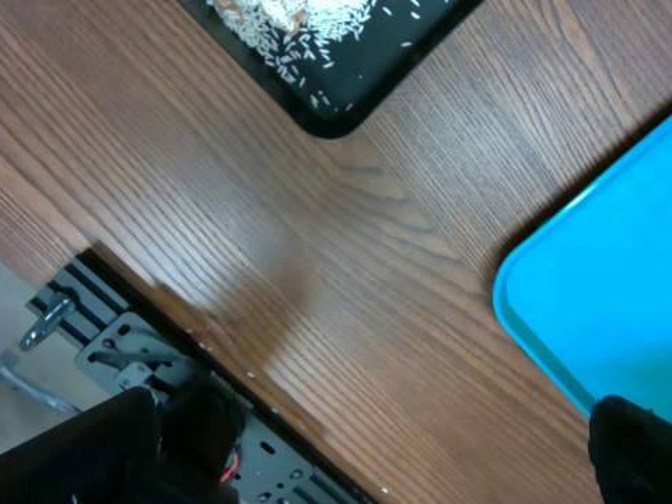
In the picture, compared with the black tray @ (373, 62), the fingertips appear lower.
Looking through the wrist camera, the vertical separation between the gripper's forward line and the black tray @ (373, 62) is 5.4 cm up.
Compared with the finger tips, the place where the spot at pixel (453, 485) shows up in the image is lower.
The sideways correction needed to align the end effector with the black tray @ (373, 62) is 0.3 cm left.
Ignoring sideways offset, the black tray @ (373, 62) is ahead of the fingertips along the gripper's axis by 25.6 cm.
